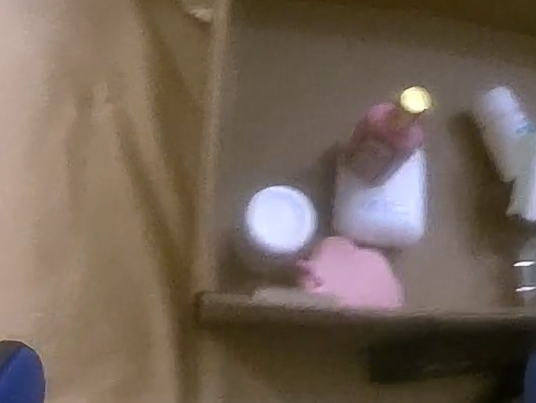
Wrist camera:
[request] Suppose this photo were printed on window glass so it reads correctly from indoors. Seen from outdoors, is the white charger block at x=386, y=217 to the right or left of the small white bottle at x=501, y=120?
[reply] right
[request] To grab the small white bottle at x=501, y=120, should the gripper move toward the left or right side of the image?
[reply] right
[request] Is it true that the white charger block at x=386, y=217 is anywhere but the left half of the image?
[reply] yes
